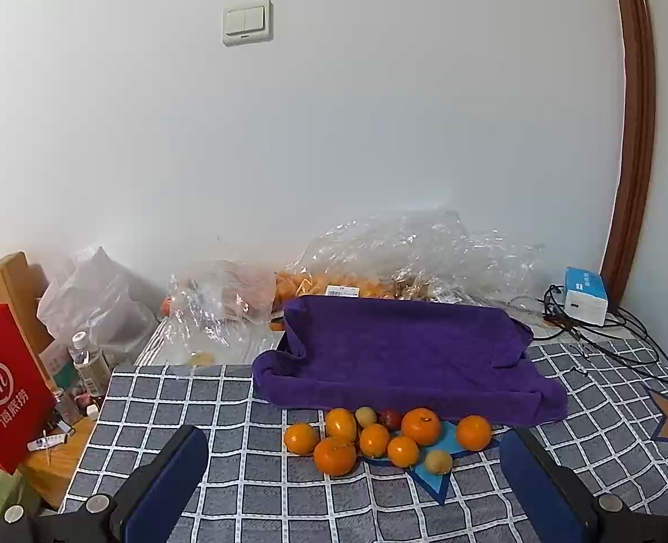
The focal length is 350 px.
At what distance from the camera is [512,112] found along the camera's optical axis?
56.3cm

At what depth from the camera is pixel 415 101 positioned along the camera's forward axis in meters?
0.57

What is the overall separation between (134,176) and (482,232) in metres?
0.69

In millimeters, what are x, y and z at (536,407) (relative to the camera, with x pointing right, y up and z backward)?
(235, -150, -333)

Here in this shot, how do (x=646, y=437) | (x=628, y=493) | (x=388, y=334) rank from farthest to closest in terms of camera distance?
(x=388, y=334) → (x=646, y=437) → (x=628, y=493)

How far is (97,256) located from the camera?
0.54 m

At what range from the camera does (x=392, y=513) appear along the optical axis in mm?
253

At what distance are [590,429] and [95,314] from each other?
809 millimetres

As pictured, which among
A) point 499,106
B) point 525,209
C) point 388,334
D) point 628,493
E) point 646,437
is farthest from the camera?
point 525,209

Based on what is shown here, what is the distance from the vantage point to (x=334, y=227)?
25.96 inches

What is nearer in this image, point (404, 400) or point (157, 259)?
point (404, 400)

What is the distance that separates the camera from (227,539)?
22.5cm

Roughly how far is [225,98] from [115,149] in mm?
255

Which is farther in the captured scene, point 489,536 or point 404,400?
point 404,400

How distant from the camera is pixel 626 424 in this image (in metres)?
0.29

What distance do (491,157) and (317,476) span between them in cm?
61.0

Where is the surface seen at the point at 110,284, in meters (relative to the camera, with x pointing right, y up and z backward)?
(-0.421, -0.007, -0.564)

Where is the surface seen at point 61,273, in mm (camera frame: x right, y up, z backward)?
(-642, 26, -641)

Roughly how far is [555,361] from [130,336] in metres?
0.76

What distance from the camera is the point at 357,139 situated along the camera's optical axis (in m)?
0.60

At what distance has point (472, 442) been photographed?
12.19 inches

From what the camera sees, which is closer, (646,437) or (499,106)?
(646,437)

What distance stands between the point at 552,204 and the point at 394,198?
0.34m
